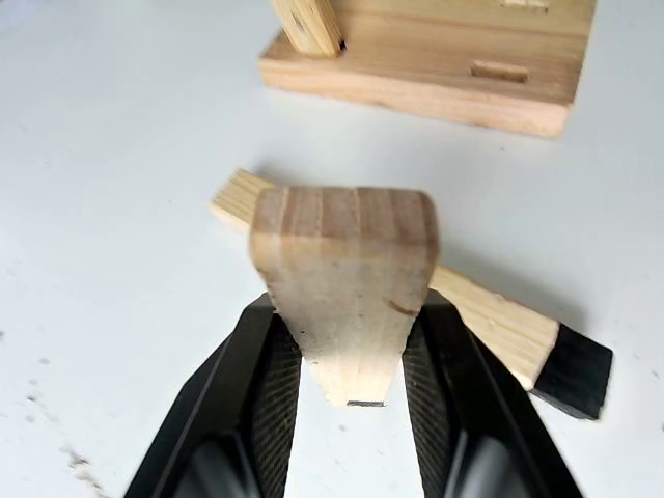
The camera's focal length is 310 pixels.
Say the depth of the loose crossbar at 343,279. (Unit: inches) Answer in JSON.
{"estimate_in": 2.2}
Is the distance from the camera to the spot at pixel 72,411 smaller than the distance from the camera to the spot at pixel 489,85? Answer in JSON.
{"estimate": true}
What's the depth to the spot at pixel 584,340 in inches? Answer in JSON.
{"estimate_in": 5.8}
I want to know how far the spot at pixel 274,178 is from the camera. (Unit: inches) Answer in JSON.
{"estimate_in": 9.0}
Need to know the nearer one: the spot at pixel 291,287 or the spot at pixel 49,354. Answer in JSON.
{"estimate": "spot at pixel 291,287"}
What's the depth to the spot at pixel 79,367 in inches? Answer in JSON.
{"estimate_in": 7.4}
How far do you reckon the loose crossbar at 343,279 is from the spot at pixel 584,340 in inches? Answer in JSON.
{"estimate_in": 5.8}
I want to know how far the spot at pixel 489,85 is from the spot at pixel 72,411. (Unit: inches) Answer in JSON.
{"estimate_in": 12.8}
